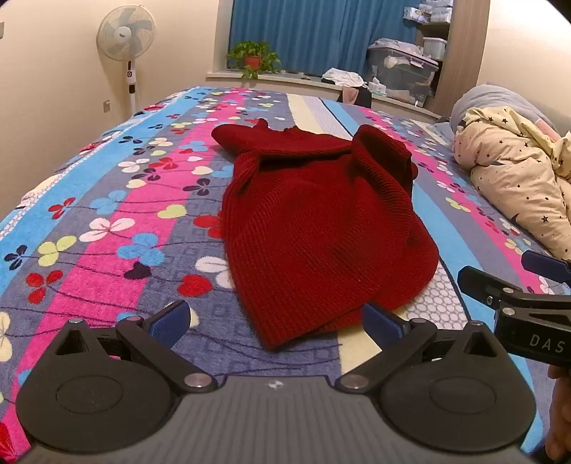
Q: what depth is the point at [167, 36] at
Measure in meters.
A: 1.434 m
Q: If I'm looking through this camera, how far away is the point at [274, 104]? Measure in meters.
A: 1.110 m
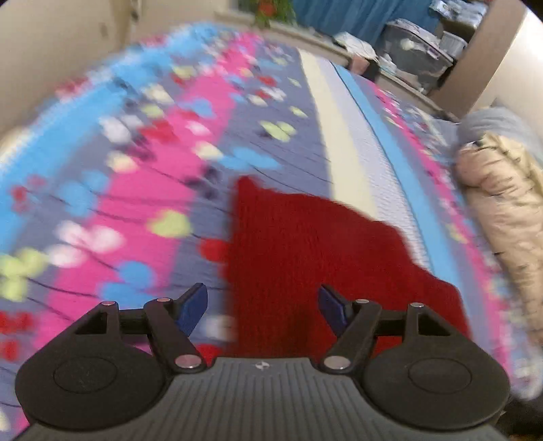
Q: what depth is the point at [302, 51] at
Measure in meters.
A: 1.112 m
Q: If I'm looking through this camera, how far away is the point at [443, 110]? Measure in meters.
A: 1.644 m
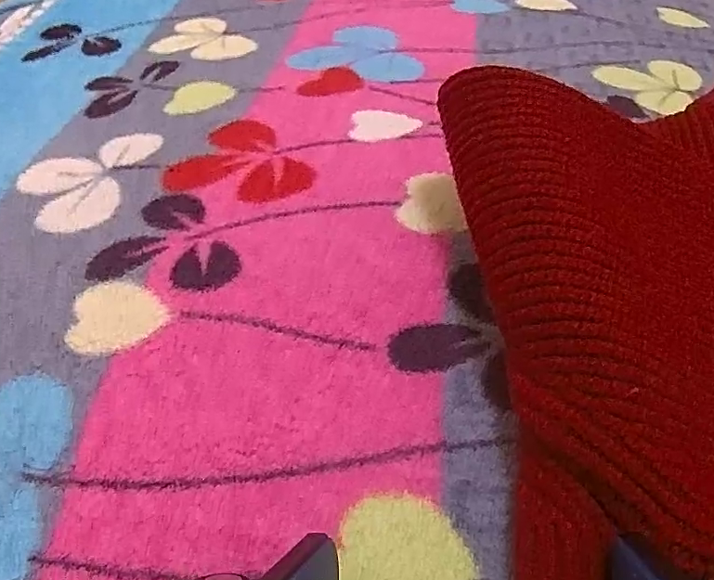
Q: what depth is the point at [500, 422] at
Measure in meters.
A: 0.198 m
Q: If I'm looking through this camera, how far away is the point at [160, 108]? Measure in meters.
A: 0.342 m
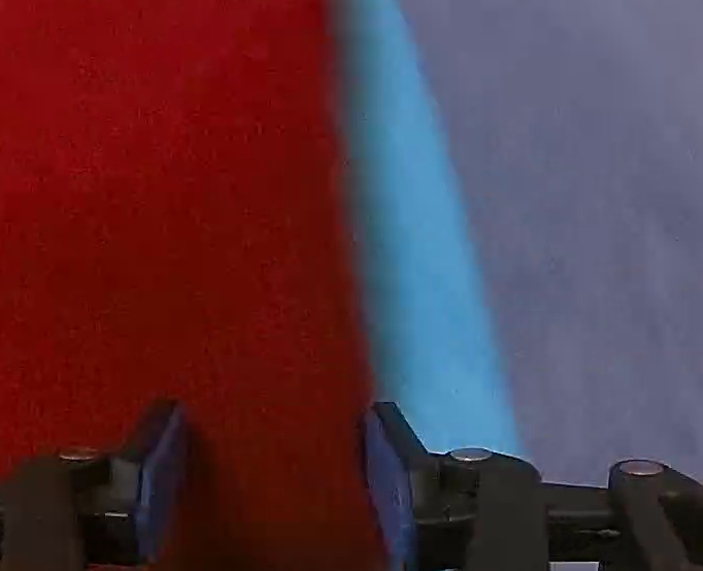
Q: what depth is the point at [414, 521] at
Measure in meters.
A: 0.095 m
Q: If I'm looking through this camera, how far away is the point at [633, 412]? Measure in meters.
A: 0.181 m
